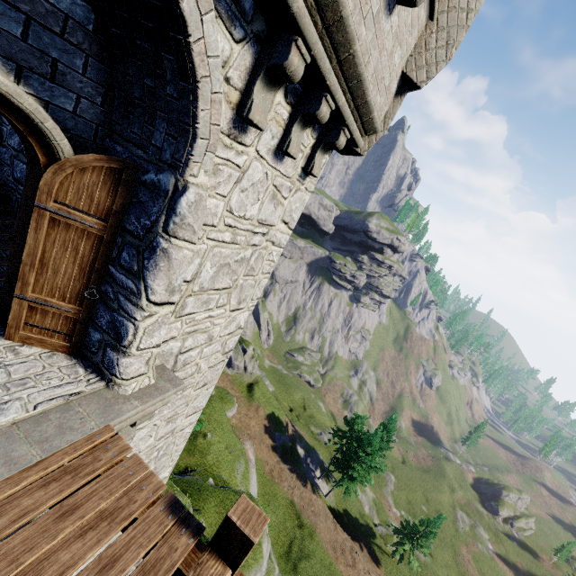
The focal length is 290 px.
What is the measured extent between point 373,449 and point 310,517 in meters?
11.0

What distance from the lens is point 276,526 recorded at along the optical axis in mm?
31688

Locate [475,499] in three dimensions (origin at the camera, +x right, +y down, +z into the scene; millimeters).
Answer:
(43125, 48503, 66188)

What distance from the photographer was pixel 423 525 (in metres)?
36.0

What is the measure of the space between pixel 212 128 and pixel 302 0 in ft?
4.39

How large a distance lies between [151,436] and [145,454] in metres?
0.53

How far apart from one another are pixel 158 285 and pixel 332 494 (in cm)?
4966

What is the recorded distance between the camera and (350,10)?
2.93m

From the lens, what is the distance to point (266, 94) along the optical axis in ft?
10.2

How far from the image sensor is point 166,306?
139 inches

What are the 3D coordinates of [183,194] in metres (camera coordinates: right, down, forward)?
(-1.07, -0.95, 2.95)

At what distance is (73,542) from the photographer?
229 cm

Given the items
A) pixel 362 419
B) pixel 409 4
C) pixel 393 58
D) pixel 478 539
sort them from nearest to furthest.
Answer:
pixel 409 4
pixel 393 58
pixel 362 419
pixel 478 539

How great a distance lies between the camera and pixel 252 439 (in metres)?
38.5

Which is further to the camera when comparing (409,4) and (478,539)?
(478,539)

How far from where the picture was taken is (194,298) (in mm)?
4297

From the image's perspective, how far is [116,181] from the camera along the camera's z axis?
314 centimetres

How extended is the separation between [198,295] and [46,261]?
1.81 meters

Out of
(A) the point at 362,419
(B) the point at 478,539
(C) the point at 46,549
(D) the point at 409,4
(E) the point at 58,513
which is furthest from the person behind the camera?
(B) the point at 478,539

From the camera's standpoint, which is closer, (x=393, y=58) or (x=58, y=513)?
(x=58, y=513)

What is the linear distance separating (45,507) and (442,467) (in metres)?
88.7

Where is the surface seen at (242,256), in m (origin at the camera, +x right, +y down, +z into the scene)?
(-0.76, -0.52, 4.80)

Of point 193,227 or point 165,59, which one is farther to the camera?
point 193,227
